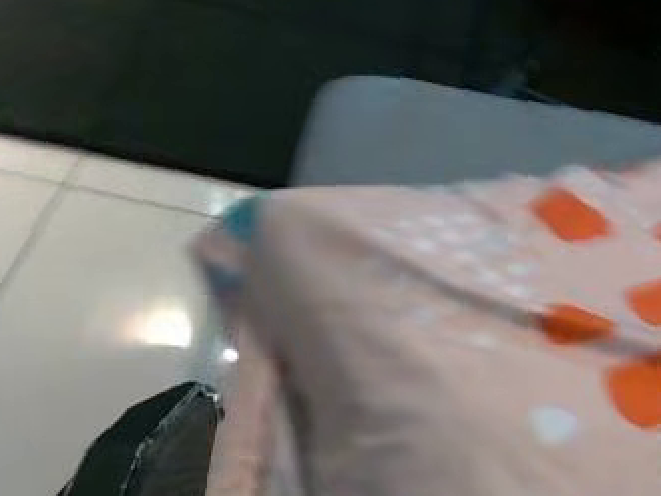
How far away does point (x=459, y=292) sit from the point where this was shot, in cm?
52.0cm or so.
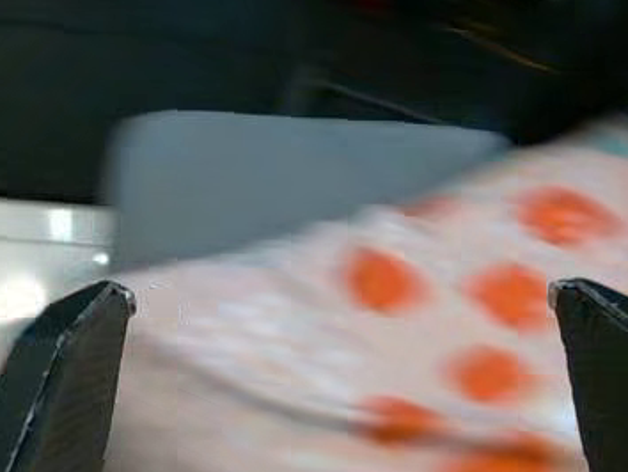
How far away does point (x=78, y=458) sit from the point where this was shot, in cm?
8.6cm or so.
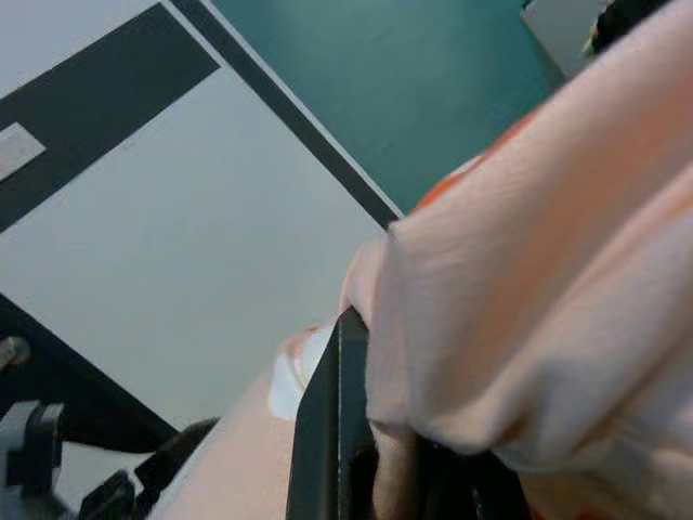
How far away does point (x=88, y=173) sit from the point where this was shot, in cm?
95.6cm or so.
